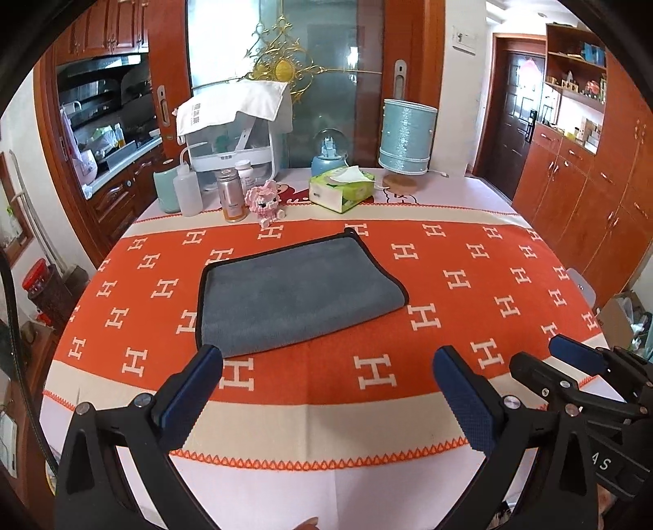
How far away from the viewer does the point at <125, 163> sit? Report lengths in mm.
1139
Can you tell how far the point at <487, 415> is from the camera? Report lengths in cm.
6.1
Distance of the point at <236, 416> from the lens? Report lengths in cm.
24.8
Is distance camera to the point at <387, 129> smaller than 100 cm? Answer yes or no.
yes
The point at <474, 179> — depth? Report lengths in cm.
76.1
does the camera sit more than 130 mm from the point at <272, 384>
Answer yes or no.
yes
